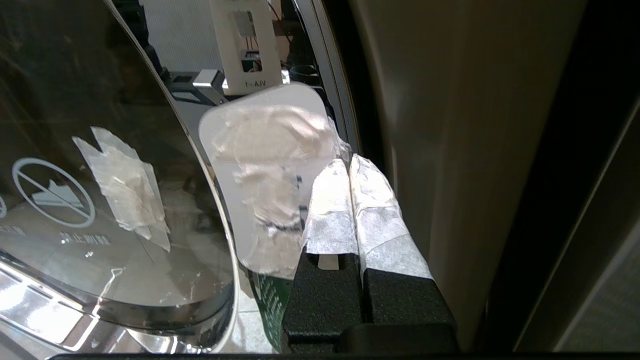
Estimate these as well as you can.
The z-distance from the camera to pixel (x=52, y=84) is 16 cm.
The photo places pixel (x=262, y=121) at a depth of 13 cm.
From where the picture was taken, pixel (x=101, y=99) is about 17 cm away.
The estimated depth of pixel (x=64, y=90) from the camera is 17 cm.
